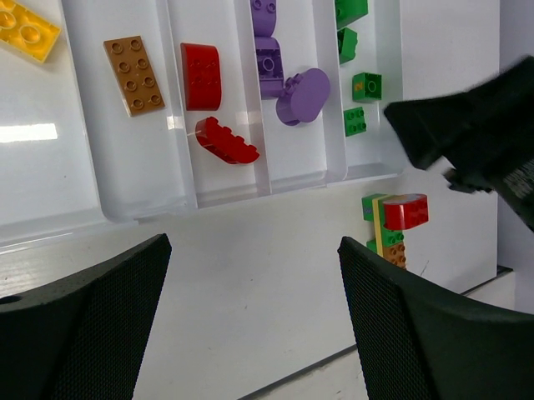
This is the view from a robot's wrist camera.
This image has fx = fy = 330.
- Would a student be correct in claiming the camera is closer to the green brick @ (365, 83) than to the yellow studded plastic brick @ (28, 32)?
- no
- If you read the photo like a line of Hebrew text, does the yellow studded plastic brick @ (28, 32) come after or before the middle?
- after
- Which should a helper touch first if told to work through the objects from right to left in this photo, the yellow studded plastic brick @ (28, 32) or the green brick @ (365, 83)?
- the green brick
